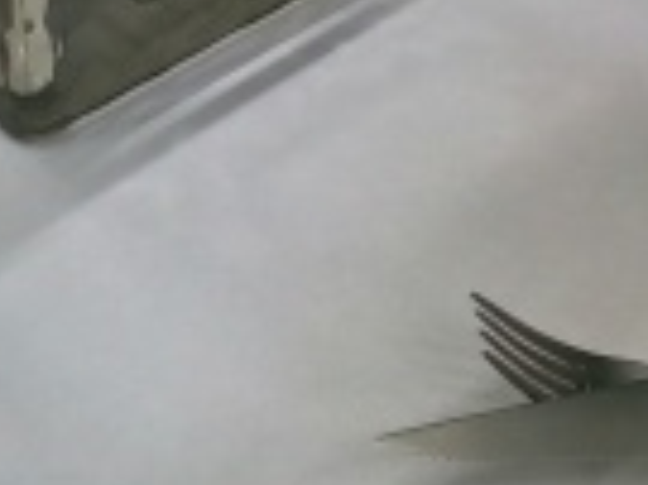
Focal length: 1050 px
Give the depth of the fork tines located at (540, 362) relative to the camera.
Somewhere near 246 mm.
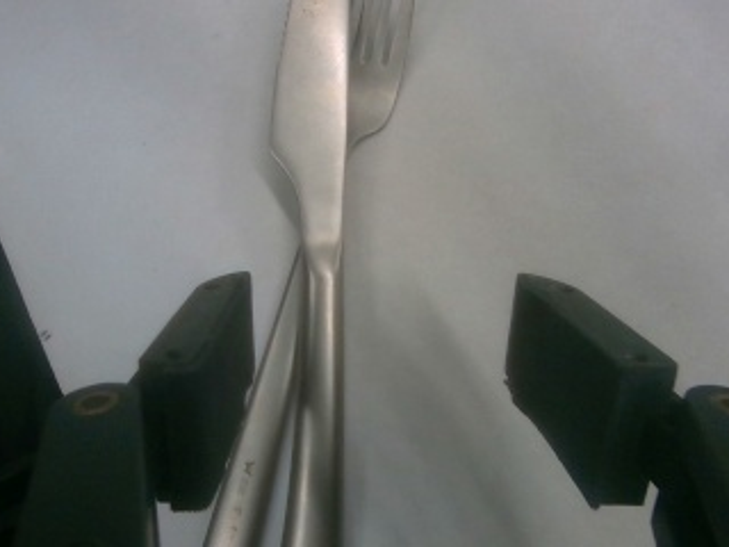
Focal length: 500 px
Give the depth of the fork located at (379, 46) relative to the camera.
Somewhere near 155 mm.
